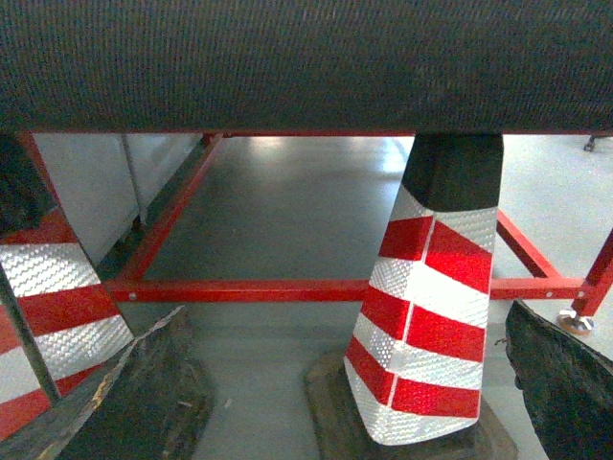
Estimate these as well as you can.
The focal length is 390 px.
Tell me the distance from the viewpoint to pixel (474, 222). 511mm.
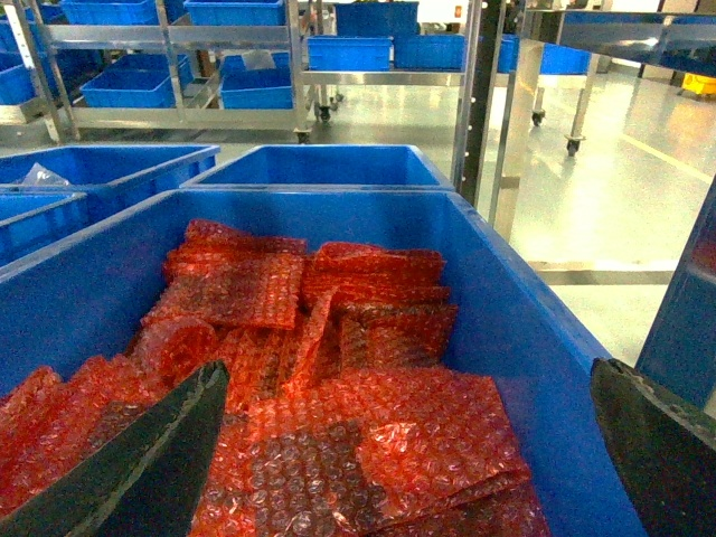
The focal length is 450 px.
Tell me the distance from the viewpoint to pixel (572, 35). 585mm.
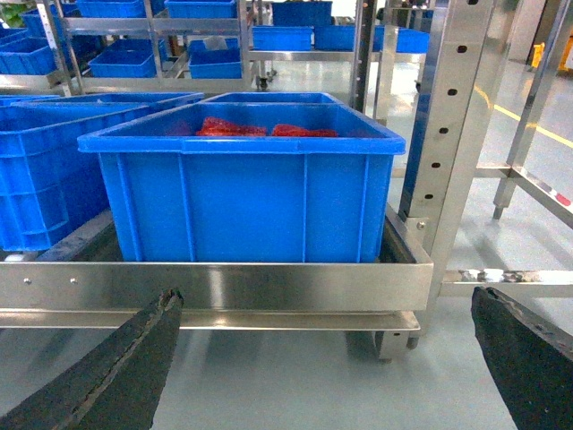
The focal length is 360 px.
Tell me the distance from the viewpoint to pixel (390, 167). 417mm.
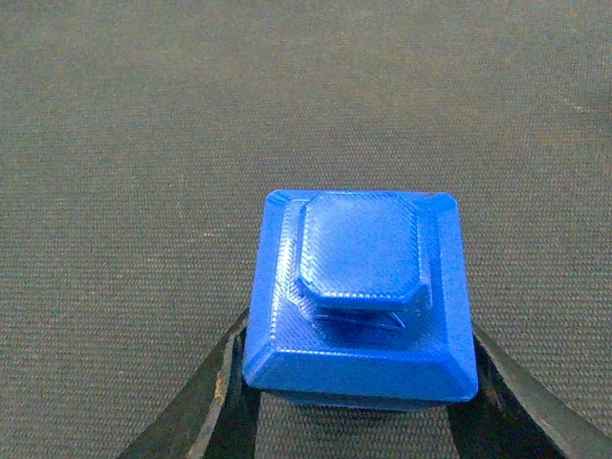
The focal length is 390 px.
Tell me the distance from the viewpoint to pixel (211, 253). 166mm.
